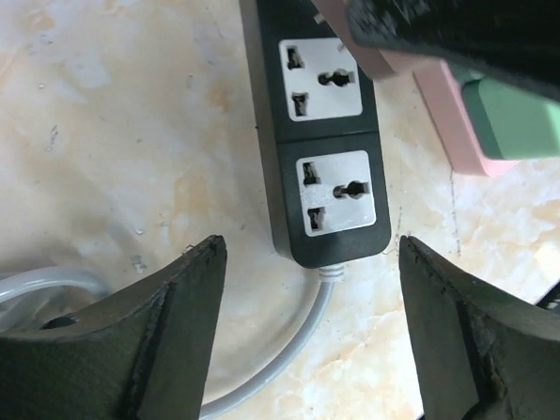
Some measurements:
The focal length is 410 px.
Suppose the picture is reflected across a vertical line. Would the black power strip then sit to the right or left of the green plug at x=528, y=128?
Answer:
Right
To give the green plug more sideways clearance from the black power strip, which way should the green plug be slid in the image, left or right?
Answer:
Right
